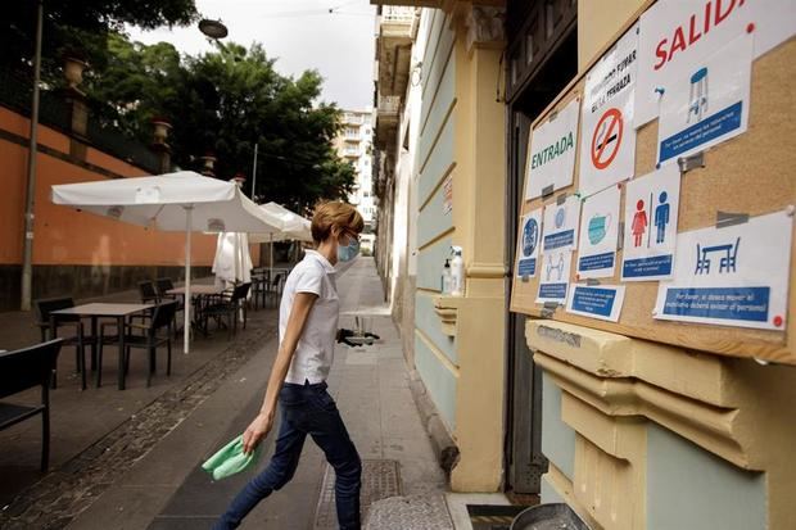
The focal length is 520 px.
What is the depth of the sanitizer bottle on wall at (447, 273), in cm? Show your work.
Opposite edges: (447, 258), (446, 293)
Real size ≈ 26.1 cm
Size in pixels = √((447 - 446)² + (293 - 258)²) = 35 px
Depth = focal length · real size / size in pixels = 520 · 26.1 / 35 = 387.8 cm
